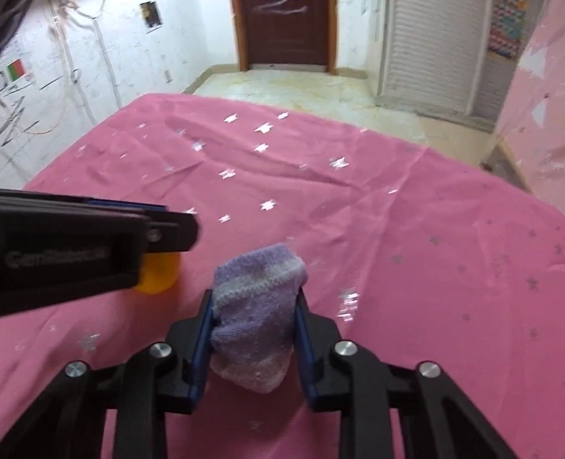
[INFO] the surface at (151,81) distance from lens: 1.5 m
[INFO] the surface at (151,81) to the surface at (158,133) straight line: 1.7 m
[INFO] the surface at (383,12) depth (from camera): 1.4 m
